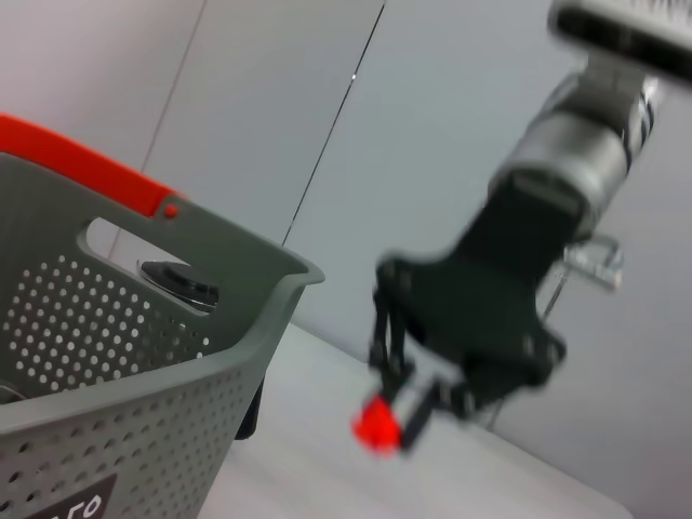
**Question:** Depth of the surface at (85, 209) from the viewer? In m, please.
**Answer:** 0.443 m

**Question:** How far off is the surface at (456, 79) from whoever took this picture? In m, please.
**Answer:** 0.875 m

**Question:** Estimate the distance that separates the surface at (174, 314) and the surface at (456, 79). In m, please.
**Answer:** 0.590 m

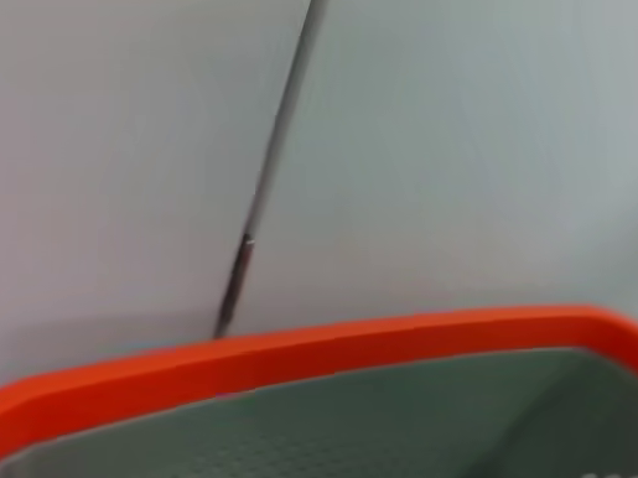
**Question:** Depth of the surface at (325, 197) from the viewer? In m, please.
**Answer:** 0.330 m

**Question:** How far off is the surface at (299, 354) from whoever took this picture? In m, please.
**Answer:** 0.319 m

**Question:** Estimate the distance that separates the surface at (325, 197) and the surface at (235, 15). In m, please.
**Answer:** 0.095 m

